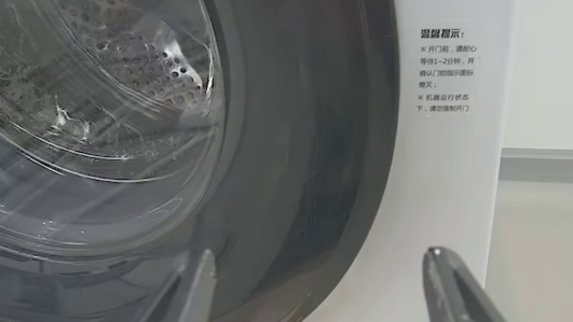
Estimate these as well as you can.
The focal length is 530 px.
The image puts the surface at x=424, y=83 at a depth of 31 centimetres.
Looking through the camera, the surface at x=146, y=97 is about 40 centimetres away.
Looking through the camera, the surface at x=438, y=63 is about 30 centimetres away.
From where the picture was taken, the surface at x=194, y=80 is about 38 centimetres away.
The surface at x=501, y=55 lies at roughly 29 centimetres from the camera.
